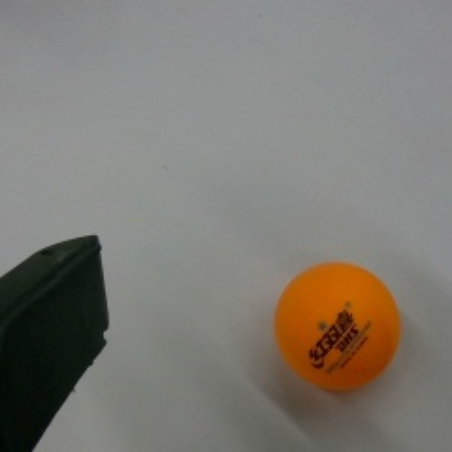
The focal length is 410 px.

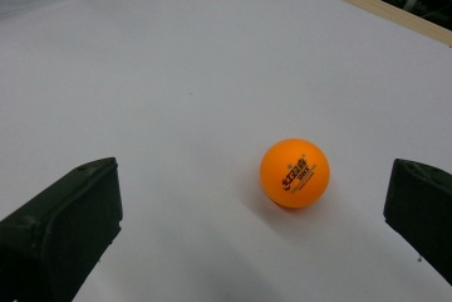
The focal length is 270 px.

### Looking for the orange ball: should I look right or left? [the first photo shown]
right

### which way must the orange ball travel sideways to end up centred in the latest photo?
left

